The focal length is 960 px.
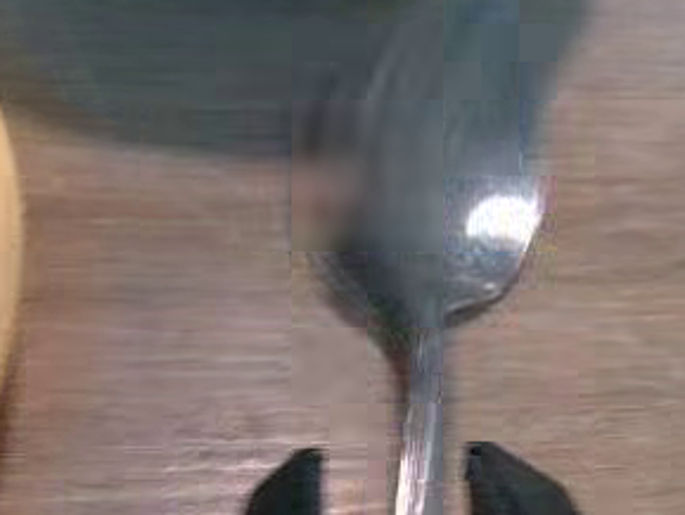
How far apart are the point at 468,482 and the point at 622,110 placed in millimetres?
97

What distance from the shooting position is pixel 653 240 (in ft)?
0.509

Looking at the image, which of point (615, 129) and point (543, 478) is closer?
point (543, 478)

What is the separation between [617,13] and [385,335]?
0.331 ft

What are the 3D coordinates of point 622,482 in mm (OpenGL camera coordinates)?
(37, -30, -126)

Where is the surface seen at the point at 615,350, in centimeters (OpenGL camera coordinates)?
(3.9, -1.3, -14.0)

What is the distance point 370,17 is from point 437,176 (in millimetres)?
45

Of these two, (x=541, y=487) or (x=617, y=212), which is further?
(x=617, y=212)

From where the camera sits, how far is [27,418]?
0.399ft

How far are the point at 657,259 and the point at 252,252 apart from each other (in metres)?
0.063

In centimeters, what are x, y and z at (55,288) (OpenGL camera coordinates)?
(-4.1, -0.4, -13.5)

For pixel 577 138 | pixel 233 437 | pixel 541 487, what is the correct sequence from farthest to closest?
pixel 577 138, pixel 233 437, pixel 541 487

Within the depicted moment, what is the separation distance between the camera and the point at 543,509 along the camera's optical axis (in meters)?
0.090

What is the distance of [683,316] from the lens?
0.146 m

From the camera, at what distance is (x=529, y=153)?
16.1 centimetres

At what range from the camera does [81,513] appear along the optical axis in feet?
0.372

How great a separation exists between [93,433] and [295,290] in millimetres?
36

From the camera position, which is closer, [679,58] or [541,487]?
[541,487]

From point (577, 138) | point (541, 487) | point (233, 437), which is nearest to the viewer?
point (541, 487)

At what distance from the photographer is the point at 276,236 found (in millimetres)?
145

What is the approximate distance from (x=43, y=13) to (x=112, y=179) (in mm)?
45

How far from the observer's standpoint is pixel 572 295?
14.5 centimetres

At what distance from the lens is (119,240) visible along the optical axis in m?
0.142
